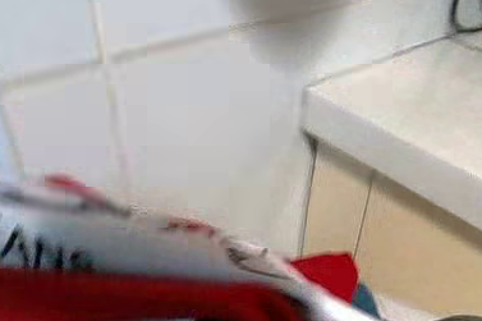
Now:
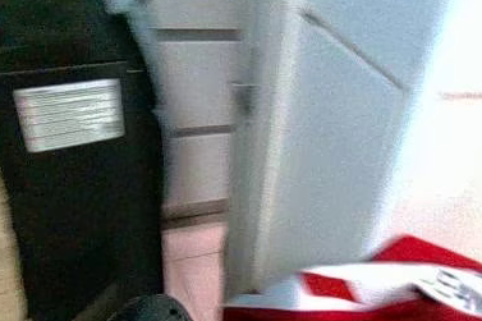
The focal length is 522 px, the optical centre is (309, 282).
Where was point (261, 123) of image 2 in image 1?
out of view
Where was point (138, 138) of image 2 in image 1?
out of view
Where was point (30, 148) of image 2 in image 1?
out of view
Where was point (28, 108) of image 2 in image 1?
out of view
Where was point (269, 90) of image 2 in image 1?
out of view
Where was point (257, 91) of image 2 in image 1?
out of view
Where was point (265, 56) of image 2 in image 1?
out of view
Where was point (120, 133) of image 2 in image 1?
out of view
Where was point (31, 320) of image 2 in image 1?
out of view
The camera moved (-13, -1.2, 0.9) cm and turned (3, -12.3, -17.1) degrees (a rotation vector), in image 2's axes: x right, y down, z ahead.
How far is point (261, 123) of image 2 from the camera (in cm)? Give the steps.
Same point in image 1: out of view, so can't triangulate
Estimated depth ≈ 37.0 cm
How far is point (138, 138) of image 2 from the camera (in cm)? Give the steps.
Same point in image 1: out of view, so can't triangulate
Estimated depth ≈ 40.7 cm
